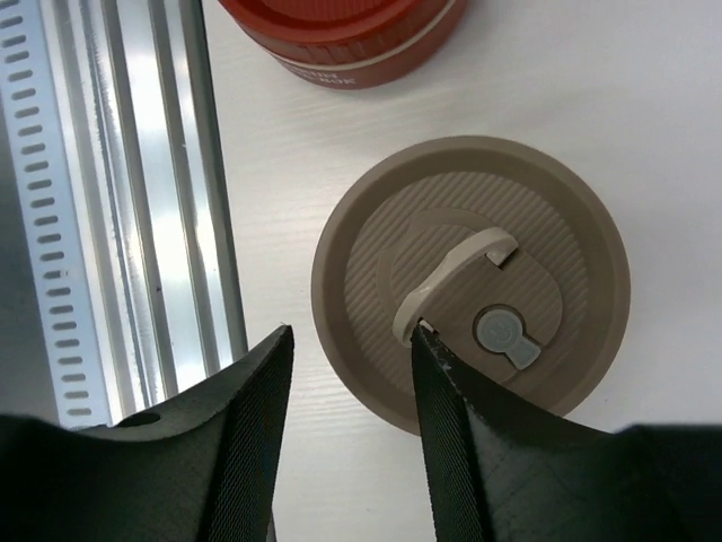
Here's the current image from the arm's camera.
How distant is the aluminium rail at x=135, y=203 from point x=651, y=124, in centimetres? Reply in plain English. approx 27.2 cm
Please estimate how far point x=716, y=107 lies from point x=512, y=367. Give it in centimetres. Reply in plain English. 15.1 cm
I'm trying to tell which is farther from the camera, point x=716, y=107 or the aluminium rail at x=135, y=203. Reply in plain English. The aluminium rail at x=135, y=203 is the more distant one.
